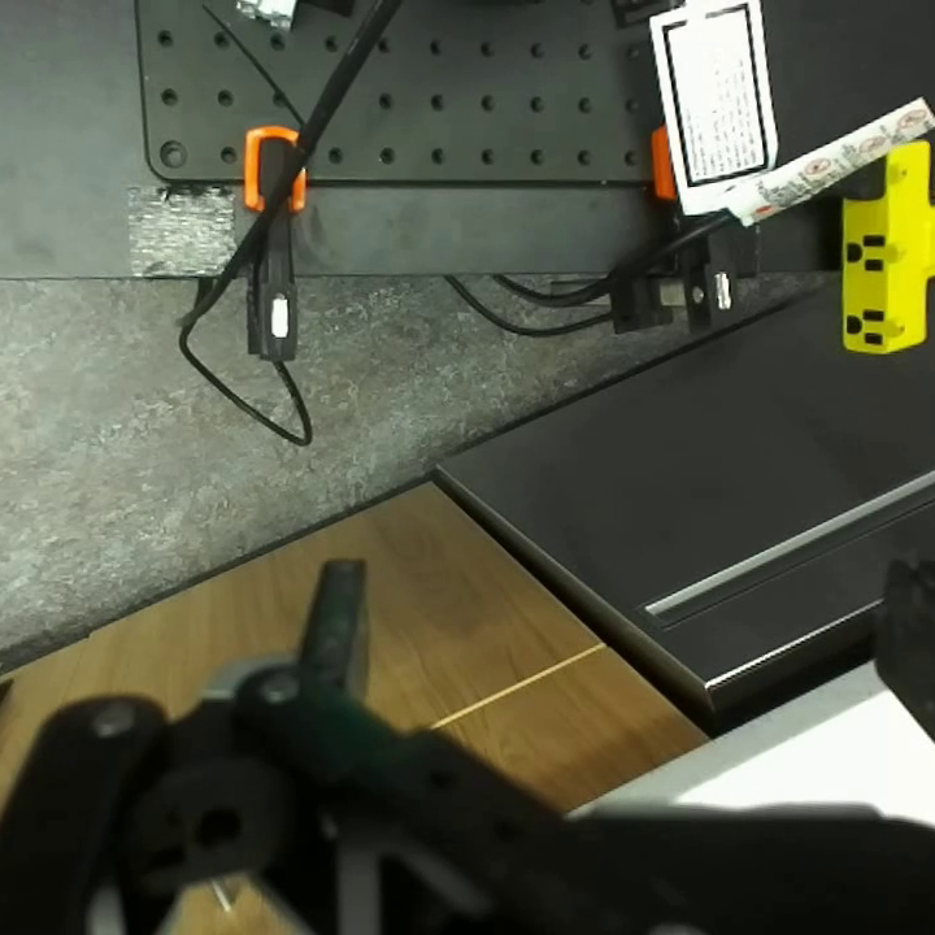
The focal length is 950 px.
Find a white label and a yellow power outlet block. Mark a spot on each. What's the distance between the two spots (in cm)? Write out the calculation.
White label: pixel (722, 60), depth ≈ 46.1 cm
Yellow power outlet block: pixel (913, 231), depth ≈ 49.6 cm
Gap across the image ≈ 13.3 cm
Depth gap = 49.6 - 46.1 = 3.5 cm
Straight-line distance = √(gap across the image² + depth gap²) = √(13.3² + 3.5²) = 13.8 cm
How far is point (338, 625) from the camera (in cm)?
13.2
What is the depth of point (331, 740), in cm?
10.5
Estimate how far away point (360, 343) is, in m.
1.259
